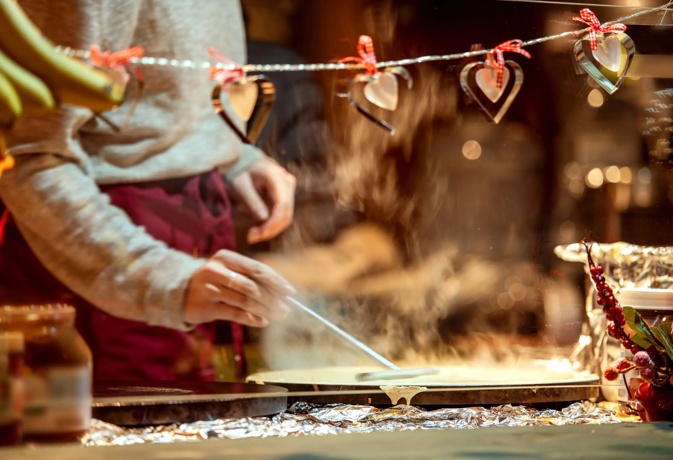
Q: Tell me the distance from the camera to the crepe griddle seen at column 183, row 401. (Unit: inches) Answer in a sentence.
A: It's 40.6 inches away.
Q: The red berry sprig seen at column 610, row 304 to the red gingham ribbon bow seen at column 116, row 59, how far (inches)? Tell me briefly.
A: 22.7 inches
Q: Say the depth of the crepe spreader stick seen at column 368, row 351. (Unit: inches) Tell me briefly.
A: About 48.9 inches.
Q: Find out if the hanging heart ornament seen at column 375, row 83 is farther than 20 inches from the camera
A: yes
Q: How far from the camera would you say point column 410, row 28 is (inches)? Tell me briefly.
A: Roughly 49.7 inches.
